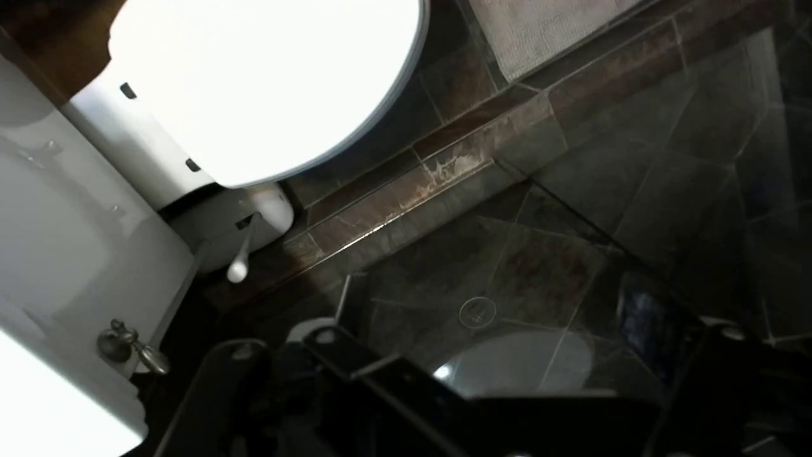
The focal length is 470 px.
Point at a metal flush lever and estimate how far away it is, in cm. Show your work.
Pixel: (117, 341)
Opposite edges: (102, 332), (166, 373)
Size in pixels = √((166 - 102)² + (373 - 332)²) = 76 px
Real size ≈ 8.3 cm
Depth = focal length · real size / size in pixels = 470 · 8.3 / 76 = 51.3 cm
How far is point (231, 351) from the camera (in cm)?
10.5
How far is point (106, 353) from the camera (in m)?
0.512
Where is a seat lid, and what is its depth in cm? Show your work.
Pixel: (266, 78)
Opposite edges: (136, 93), (396, 93)
Size in pixels = 396 - 136 = 260 px
Real size ≈ 38.2 cm
Depth = focal length · real size / size in pixels = 470 · 38.2 / 260 = 69.1 cm
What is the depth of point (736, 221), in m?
1.296
